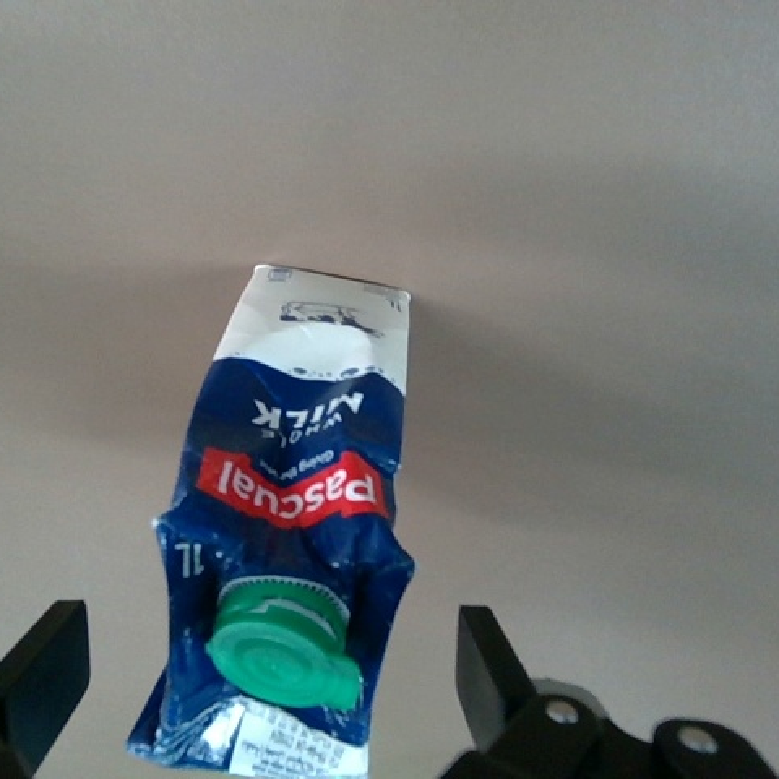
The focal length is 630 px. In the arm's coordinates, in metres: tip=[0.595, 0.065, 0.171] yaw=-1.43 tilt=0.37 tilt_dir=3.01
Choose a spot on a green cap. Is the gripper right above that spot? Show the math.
Green cap: at (278, 640)
Spot straight below the gripper: (279, 620)
Error right in the image: about 0.003 m
Error up in the image: about 0.015 m, ignoring height (the point only appears below the landing spot because of the viewpoint)
Image right, in the arm's axes = (cos(yaw), sin(yaw)) = (cos(-1.43), sin(-1.43)) = (0.140, -0.990)
Image up, in the arm's axes = (-sin(yaw), cos(yaw)) = (0.990, 0.140)
Move = error right * image right + error up * image up = 0.003 * (0.140, -0.990) + 0.015 * (0.990, 0.140) = (0.015, -0.001) m
Target = tip + move = (0.595, 0.065) + (0.015, -0.001) = (0.610, 0.064) m
Length of the move = sqrt(0.015^2 + (-0.001)^2) = 0.015 m
Lined up (within 0.02 m)? 0.015 < 0.02, so yes
